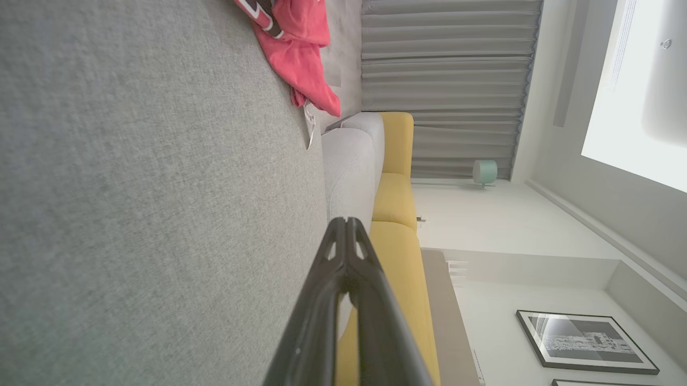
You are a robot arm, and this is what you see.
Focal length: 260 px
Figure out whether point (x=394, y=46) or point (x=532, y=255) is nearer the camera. point (x=532, y=255)
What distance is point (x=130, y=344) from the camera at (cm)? roughly 11 centimetres
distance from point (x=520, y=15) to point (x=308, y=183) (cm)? roughly 396 centimetres
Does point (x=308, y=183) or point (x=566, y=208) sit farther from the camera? point (x=566, y=208)
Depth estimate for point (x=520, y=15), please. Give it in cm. roughly 291 centimetres
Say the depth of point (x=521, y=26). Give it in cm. roughly 295 centimetres
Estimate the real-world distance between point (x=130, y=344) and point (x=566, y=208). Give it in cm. roughly 349 centimetres
